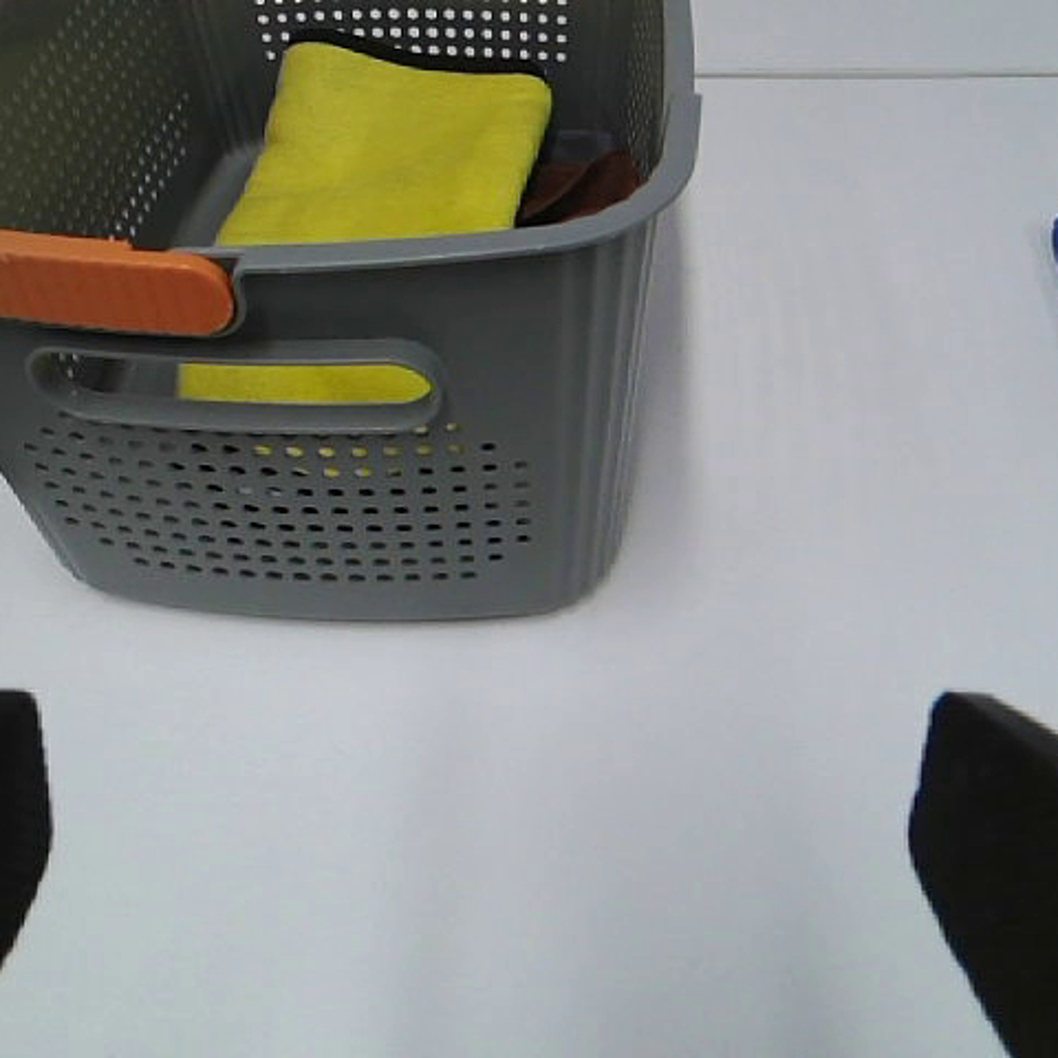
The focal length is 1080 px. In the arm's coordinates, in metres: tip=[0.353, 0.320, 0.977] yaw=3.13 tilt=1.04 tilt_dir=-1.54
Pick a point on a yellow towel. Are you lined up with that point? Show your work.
Yellow towel: pixel (378, 157)
Where the gripper would land if lowered straight down: below the image
Error right in the image ≈ -0.061 m
Error up in the image ≈ 0.391 m
Image right, in the arm's axes = (cos(yaw), sin(yaw)) = (cos(3.13), sin(3.13)) = (-1.000, 0.012)
Image up, in the arm's axes = (-sin(yaw), cos(yaw)) = (-0.012, -1.000)
Move = error right · image right + error up · image up = -0.061 · (-1.000, 0.012) + 0.391 · (-0.012, -1.000) = (0.056, -0.392) m
Goal = tip + move = (0.353, 0.320) + (0.056, -0.392) = (0.409, -0.072) m
Distance to move = √(0.056² + (-0.392)²) = 0.396 m
Lined up (within 0.02 m)? 0.396 ≥ 0.02, so no
